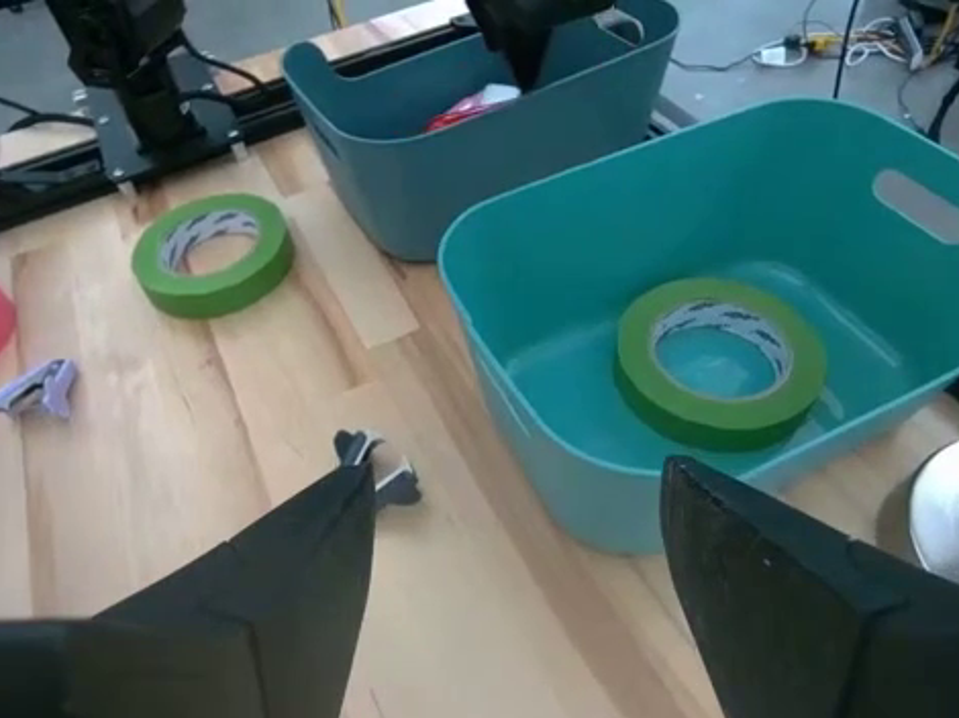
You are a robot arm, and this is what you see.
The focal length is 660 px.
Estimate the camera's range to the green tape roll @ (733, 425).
It's 36.3 cm away.

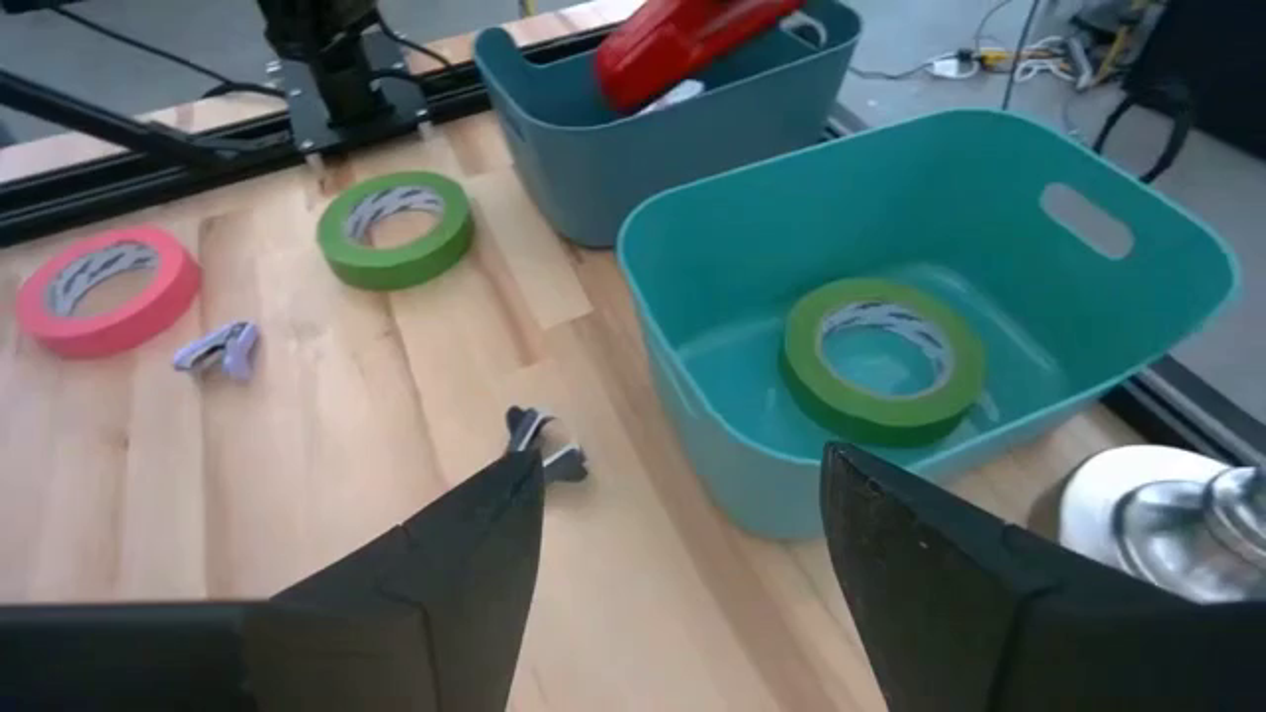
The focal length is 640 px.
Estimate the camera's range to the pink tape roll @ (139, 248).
It's 51.3 cm away.

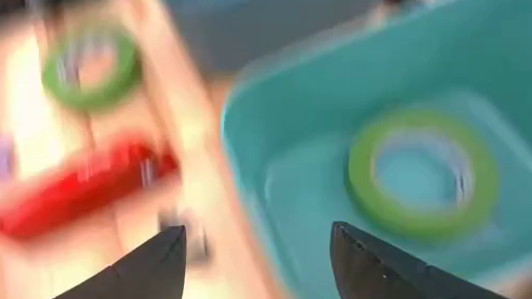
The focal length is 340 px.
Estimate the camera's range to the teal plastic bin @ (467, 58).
It's 30.3 cm away.

